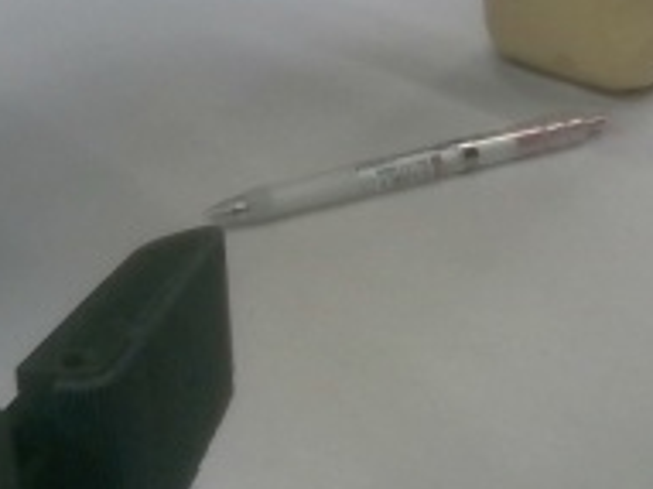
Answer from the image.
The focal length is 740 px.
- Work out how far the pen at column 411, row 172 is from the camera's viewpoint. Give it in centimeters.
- That's 25.5 cm.
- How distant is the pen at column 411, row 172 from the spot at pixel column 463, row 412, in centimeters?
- It comes to 9.4 cm.
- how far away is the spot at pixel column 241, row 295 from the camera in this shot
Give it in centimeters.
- Around 23.4 cm.
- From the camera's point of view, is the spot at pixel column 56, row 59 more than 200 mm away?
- yep
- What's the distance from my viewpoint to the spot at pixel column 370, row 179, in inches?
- Looks like 10.0 in.
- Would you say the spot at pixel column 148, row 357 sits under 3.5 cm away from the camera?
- nope
